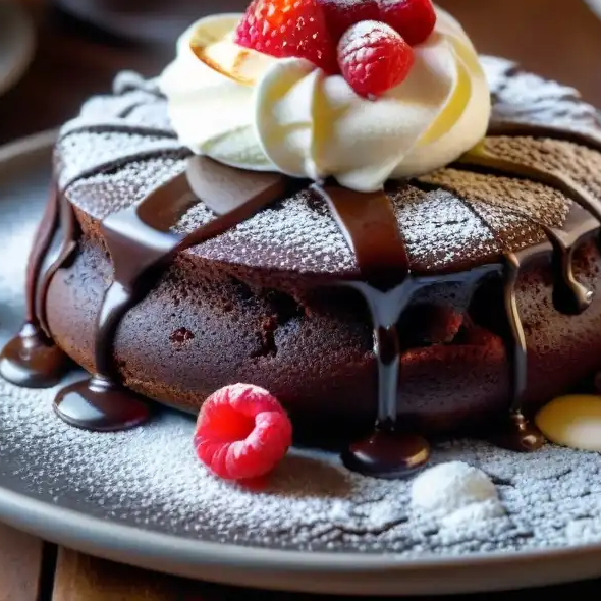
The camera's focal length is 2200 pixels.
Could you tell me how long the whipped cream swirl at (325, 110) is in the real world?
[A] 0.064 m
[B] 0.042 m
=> [A]
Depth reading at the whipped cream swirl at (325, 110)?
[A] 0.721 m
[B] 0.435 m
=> [B]
